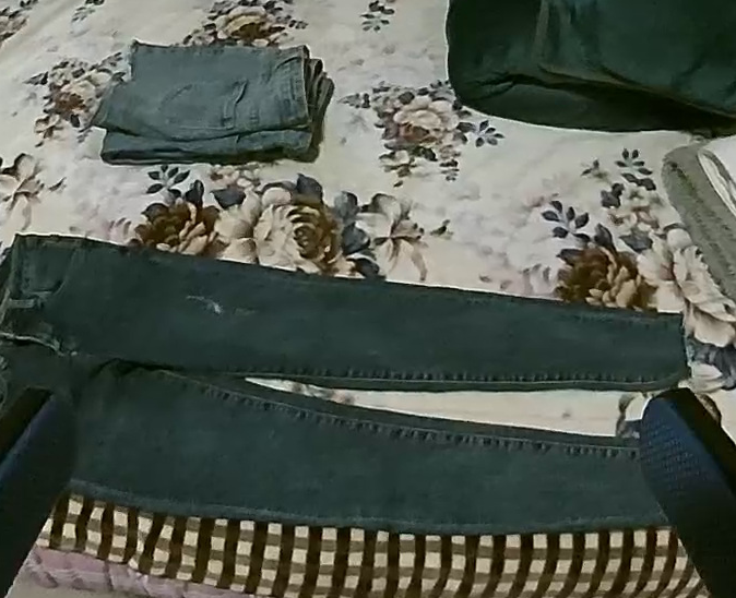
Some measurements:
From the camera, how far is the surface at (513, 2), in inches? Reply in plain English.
The estimated depth of the surface at (513, 2) from the camera is 35.7 inches.

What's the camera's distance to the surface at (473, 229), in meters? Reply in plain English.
The depth of the surface at (473, 229) is 0.875 meters.

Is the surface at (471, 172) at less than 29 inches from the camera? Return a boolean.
False

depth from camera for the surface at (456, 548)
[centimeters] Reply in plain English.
The surface at (456, 548) has a depth from the camera of 66.6 centimeters.

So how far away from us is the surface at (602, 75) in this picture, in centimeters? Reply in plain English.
In this image, the depth of the surface at (602, 75) is roughly 86.6 centimeters.

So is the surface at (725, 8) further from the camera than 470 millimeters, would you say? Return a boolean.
True

